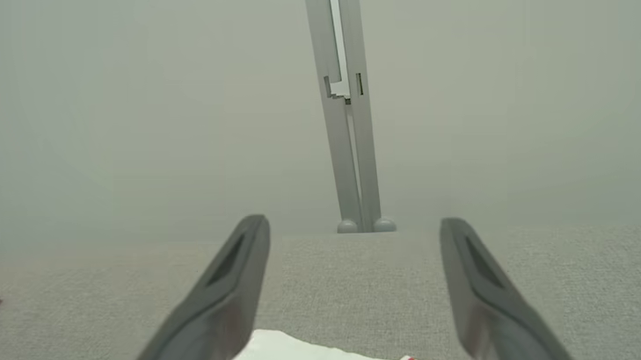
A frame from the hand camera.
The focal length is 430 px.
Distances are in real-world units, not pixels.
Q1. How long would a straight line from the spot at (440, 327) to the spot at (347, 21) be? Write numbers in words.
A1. five hundred two millimetres

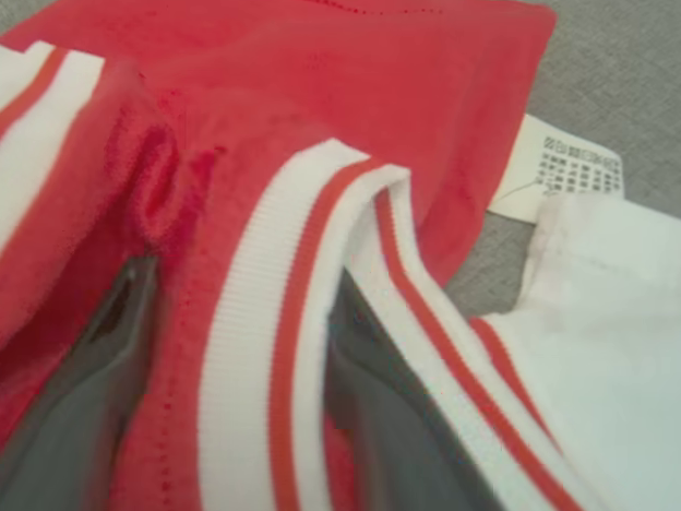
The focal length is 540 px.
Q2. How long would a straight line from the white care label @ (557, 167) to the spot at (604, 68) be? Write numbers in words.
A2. fifty-three millimetres

